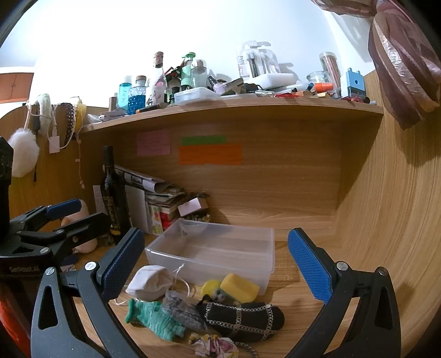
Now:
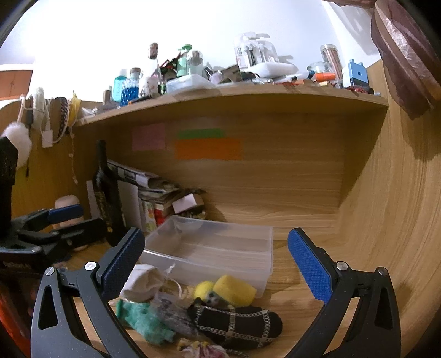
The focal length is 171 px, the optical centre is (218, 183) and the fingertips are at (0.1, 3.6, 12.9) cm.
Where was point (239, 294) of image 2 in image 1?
[244, 291]
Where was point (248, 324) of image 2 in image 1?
[253, 318]
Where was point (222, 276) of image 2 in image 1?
[228, 274]
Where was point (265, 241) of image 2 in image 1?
[267, 242]
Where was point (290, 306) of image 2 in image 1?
[291, 303]
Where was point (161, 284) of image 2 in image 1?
[170, 283]
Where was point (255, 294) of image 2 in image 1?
[258, 291]
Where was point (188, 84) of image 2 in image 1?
[195, 96]
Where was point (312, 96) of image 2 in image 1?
[311, 107]
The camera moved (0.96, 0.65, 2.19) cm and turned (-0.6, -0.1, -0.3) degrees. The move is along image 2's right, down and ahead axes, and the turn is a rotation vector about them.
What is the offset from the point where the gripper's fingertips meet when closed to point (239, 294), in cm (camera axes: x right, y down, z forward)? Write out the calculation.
In image 1: (244, 291)
Lens distortion: too large to triangulate
Depth ≈ 21.5 cm
Right of the camera ≈ 3.3 cm
Down from the camera ≈ 16.7 cm
From the fingertips = (right, down, depth) - fingertips = (3.3, 16.7, 21.5) - (0.1, 3.6, 12.9) = (3.2, 13.1, 8.6) cm
Would the fingertips close on that exact spot? no
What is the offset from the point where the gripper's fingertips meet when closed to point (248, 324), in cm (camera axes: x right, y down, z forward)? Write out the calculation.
In image 1: (253, 318)
Lens distortion: too large to triangulate
Depth ≈ 15.7 cm
Right of the camera ≈ 3.9 cm
Down from the camera ≈ 17.9 cm
From the fingertips = (right, down, depth) - fingertips = (3.9, 17.9, 15.7) - (0.1, 3.6, 12.9) = (3.8, 14.3, 2.8) cm
Would the fingertips close on that exact spot? no
